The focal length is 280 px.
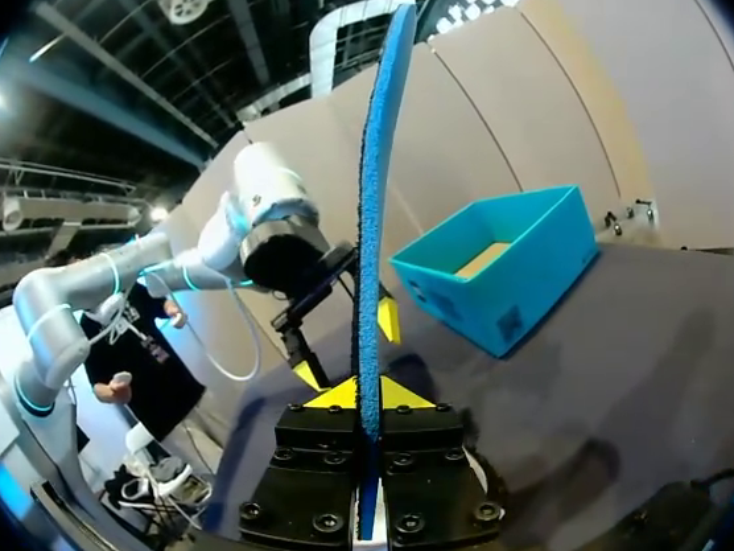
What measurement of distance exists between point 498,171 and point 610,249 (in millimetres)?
1546

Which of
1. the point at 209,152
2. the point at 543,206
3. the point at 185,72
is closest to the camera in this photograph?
the point at 543,206

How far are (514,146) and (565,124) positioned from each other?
47.1 cm

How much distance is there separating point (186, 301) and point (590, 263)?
2136 millimetres

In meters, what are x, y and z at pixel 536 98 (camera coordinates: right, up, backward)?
(1.182, 1.244, -1.385)

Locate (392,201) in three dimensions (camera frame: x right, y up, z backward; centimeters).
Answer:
(17.0, 49.0, -179.3)

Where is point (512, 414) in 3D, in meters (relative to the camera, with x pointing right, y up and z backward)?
(0.176, -0.168, -0.272)

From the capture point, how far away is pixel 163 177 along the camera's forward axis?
186.45 inches

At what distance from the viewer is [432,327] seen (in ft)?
1.887

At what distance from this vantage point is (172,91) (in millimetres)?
3250

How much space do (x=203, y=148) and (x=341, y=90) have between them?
16.140ft

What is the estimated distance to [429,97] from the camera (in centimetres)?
158.3

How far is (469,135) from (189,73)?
4.833m

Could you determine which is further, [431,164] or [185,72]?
[185,72]

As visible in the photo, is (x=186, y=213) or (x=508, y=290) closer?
(x=508, y=290)

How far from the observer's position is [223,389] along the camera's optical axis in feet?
5.489

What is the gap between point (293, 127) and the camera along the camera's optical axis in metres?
1.540

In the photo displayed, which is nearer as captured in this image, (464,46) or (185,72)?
(464,46)

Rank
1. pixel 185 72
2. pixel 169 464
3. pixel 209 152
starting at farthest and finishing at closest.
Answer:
pixel 209 152 → pixel 185 72 → pixel 169 464

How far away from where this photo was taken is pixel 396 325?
24.7 centimetres

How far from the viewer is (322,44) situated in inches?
148.50

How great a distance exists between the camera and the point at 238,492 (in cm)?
37.6

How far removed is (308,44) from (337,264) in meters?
5.519
